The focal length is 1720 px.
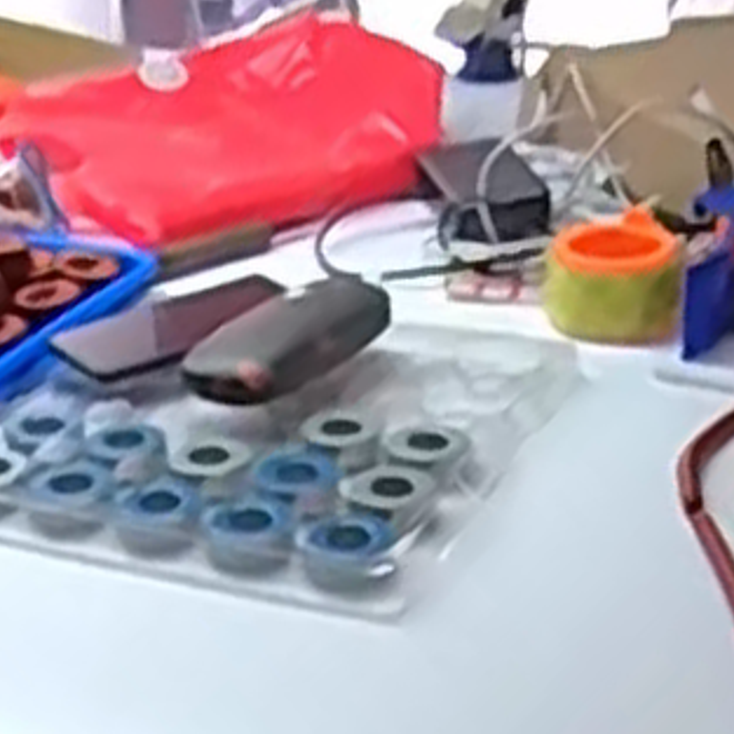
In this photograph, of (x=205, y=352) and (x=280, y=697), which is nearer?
(x=280, y=697)

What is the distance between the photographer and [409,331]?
106.1 cm

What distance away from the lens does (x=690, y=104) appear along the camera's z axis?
1182mm

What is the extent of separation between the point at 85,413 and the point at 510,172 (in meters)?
0.389

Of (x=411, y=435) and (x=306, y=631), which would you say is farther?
(x=411, y=435)

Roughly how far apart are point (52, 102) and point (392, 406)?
1.943 ft

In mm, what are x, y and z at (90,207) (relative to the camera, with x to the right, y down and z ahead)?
(-215, -123, 1339)

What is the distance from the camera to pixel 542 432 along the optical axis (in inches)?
37.91

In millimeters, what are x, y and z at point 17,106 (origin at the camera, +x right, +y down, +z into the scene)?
(-284, -211, 1407)

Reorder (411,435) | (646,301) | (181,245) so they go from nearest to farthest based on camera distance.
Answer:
(411,435) → (646,301) → (181,245)

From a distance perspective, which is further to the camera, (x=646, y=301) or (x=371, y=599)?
(x=646, y=301)

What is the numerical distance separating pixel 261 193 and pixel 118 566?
1.629ft

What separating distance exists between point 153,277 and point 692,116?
0.374m

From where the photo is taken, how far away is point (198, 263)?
3.990 ft

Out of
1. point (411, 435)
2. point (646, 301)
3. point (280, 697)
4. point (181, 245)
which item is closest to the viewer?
point (280, 697)

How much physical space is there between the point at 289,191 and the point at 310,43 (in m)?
0.247

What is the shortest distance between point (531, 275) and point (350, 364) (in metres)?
0.204

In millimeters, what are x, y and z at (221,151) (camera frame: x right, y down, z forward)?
(-114, -167, 1359)

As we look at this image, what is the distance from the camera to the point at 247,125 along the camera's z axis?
4.697ft

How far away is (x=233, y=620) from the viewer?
82.8cm

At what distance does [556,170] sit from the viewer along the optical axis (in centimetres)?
132.2

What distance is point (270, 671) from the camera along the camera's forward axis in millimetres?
806

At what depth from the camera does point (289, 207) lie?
1.291 m
